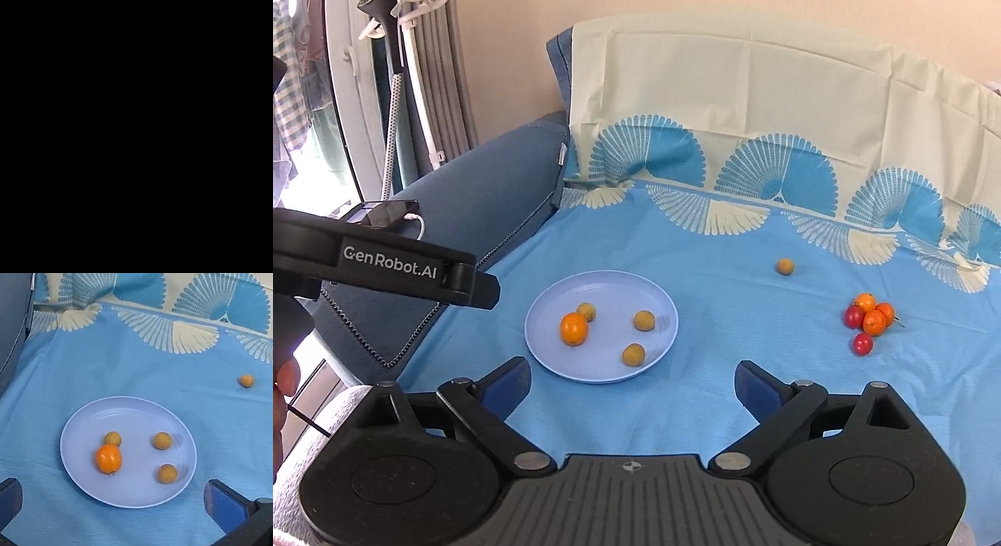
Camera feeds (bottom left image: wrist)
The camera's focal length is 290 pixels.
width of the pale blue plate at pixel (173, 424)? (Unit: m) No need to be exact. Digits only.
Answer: 0.19
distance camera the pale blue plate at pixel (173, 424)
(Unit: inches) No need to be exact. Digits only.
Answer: 18
